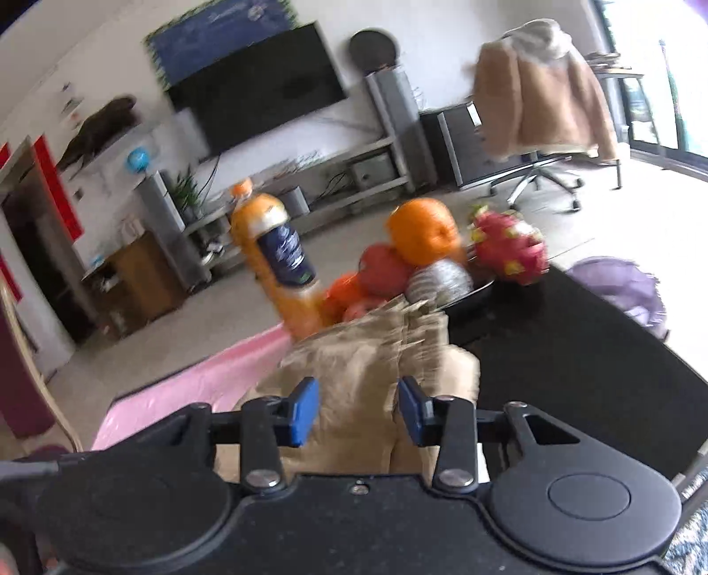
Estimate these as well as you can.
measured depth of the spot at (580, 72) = 37.2in
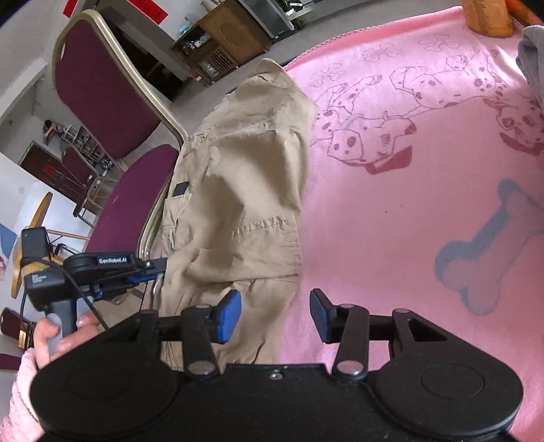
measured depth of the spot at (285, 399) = 1.9in
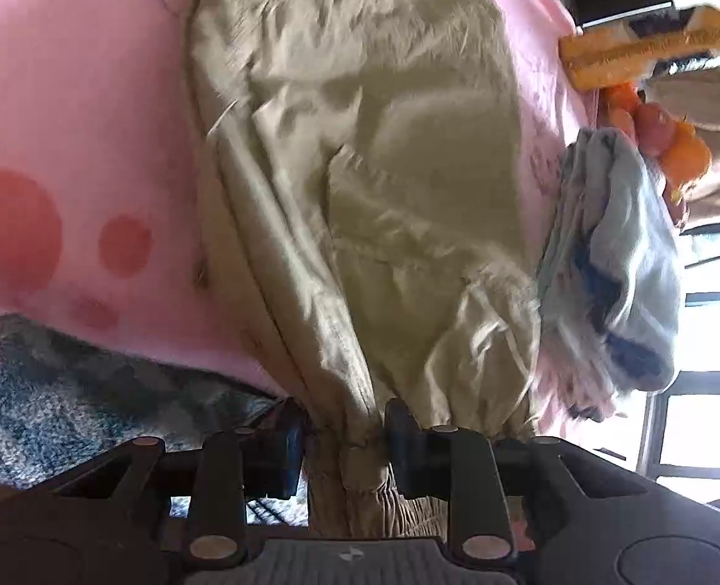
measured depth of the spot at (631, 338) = 13.9in
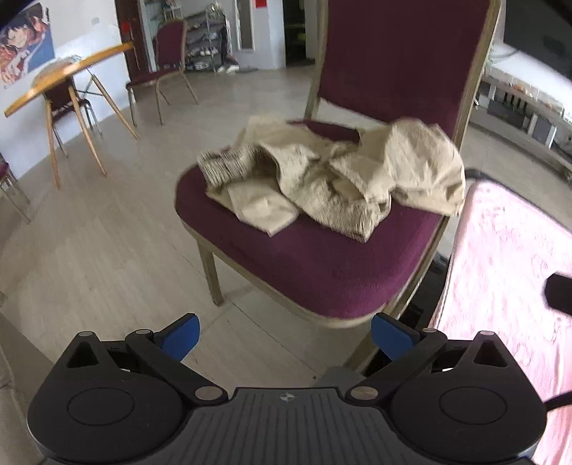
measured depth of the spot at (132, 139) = 59.5in
